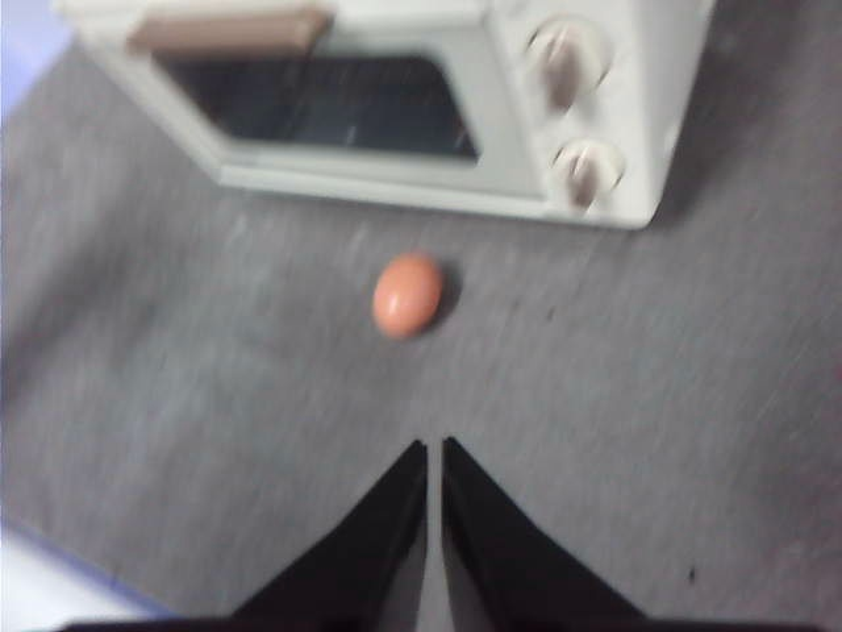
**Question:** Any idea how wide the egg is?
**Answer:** Best guess: 4.2 cm.

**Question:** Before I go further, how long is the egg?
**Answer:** I make the egg about 6.0 cm.

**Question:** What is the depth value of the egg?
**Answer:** I'd estimate 37.7 cm.

